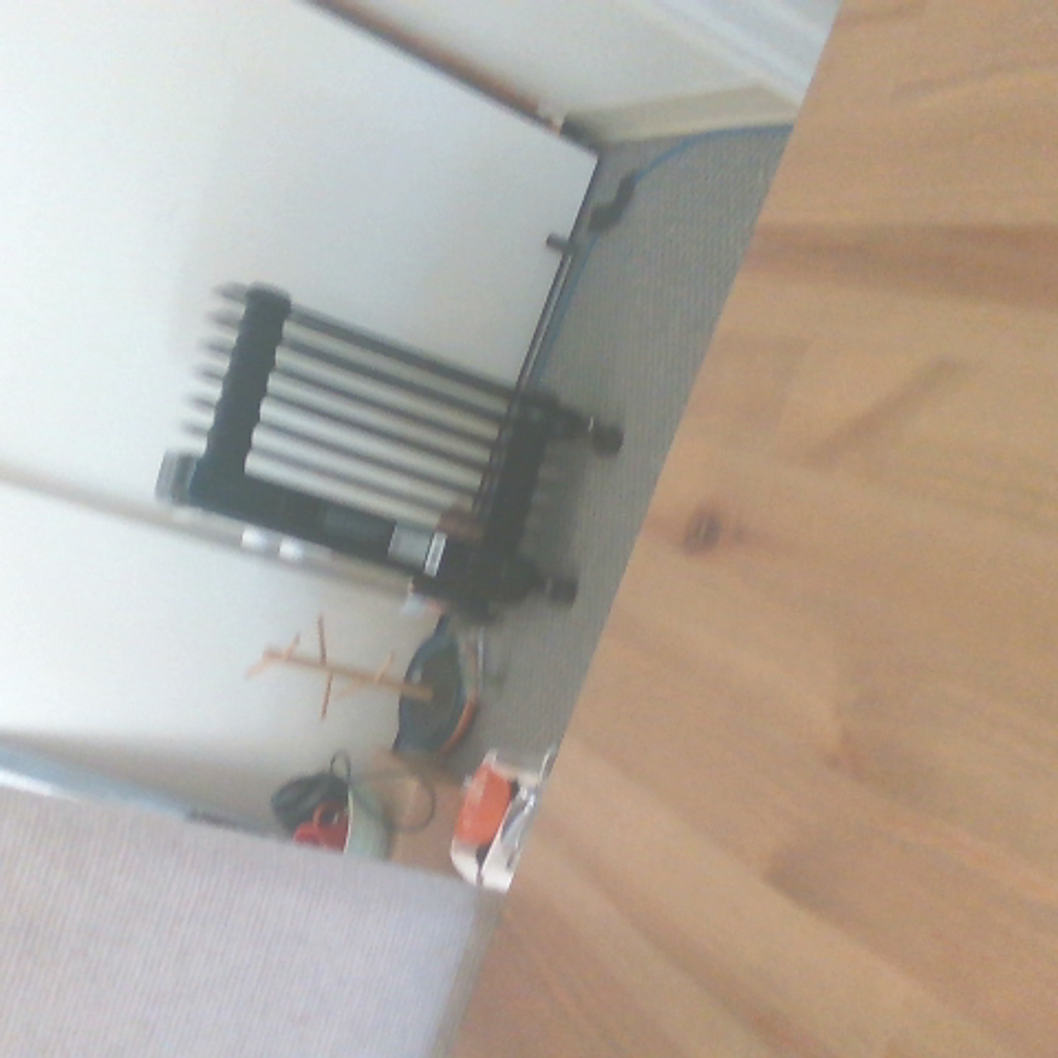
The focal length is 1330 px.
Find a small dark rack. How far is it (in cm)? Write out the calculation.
Pixel: (360, 446)
Endpoints: (355, 556), (429, 355)
Span in the image = √((429 − 355)² + (556 − 355)²) = 214 px
Physical span ≈ 32.4 cm
Distance = focal length × physical span ÷ span in the image = 1330 × 32.4 ÷ 214 = 201.4 cm
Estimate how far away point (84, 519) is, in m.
2.106
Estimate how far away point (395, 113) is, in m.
2.166
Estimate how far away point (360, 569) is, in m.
2.248
